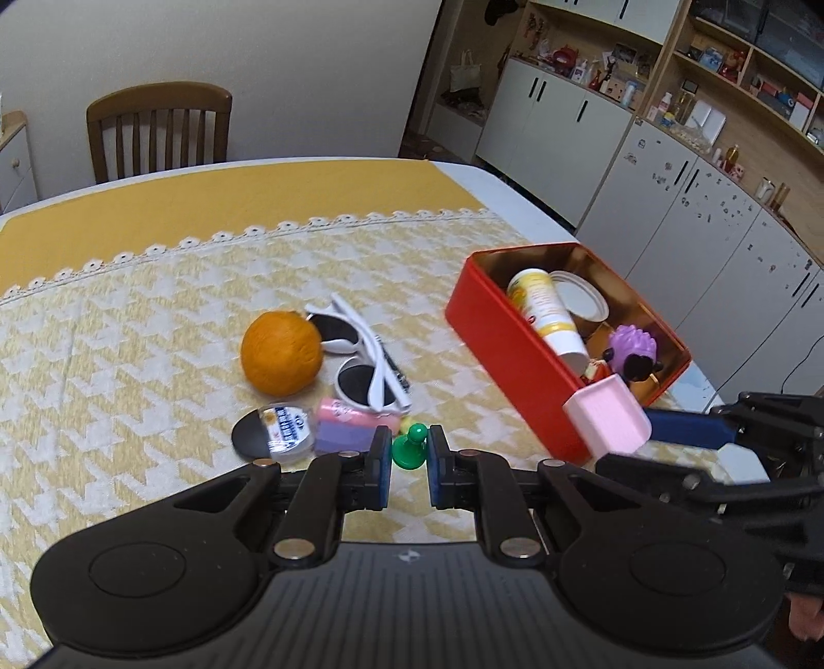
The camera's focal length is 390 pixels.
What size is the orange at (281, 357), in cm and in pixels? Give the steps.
Actual size ~ 5.2 cm
Opposite edges: (281, 311), (281, 396)
Apparent size = 396 - 311 = 85 px
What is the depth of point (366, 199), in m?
0.453
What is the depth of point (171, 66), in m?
0.684
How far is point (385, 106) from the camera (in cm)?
116.0
